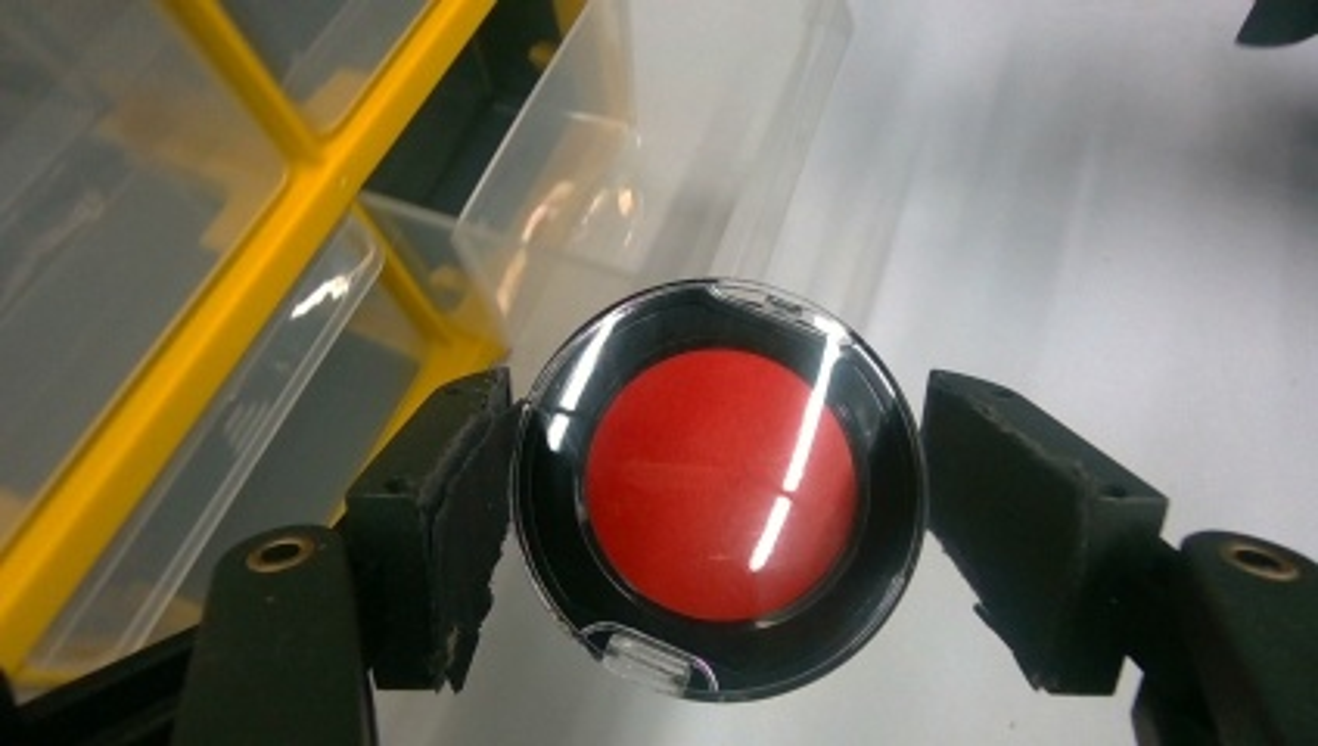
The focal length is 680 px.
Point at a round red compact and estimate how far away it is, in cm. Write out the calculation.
Position in the image: (719, 483)
Opposite edges: (719, 281), (719, 697)
Apparent size = 697 − 281 = 416 px
Actual size ≈ 5.3 cm
Distance = focal length × actual size / apparent size = 680 × 5.3 / 416 = 8.7 cm
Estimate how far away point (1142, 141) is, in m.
0.30
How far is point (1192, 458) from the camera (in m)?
0.24
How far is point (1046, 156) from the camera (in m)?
0.30
